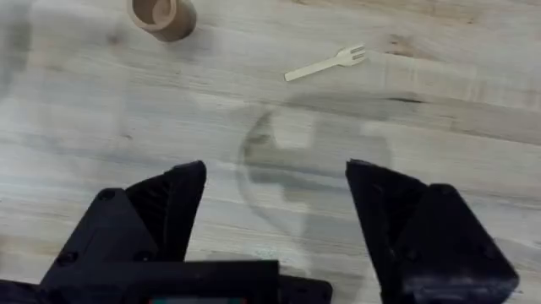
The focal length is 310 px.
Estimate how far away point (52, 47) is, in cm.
41.8
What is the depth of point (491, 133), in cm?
42.4
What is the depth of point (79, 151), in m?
0.434
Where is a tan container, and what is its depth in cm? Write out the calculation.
Location: (162, 24)
Edges: (133, 20), (195, 20)
Size in pixels = 195 - 133 = 62 px
Actual size: about 7.8 cm
Depth = focal length * actual size / size in pixels = 310 * 7.8 / 62 = 39.0 cm
